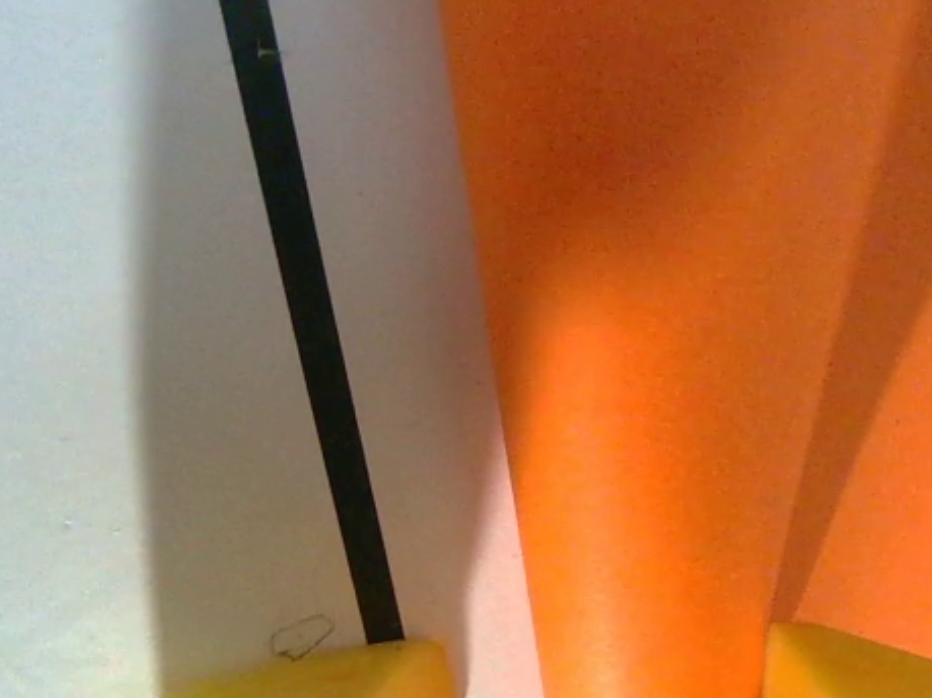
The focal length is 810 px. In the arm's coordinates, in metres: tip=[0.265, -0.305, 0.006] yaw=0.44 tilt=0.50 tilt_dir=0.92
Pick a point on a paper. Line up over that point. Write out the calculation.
Paper: at (746, 181)
Where the gripper would land: (591, 660)
Gap right in the picture ≈ 0.017 m
Gap up in the picture ≈ 0.054 m
Picture right, in the arm's axes = (cos(yaw), sin(yaw)) = (cos(0.44), sin(0.44)) = (0.905, 0.426)
Picture up, in the arm's axes = (-sin(yaw), cos(yaw)) = (-0.426, 0.905)
Move = gap right × picture right + gap up × picture up = 0.017 × (0.905, 0.426) + 0.054 × (-0.426, 0.905) = (-0.008, 0.056) m
New position = tip + move = (0.265, -0.305) + (-0.008, 0.056) = (0.257, -0.249) m
Distance to move = √((-0.008)² + 0.056²) = 0.057 m
Lined up to begin with (within 0.02 m)? 0.057 ≥ 0.02, so no
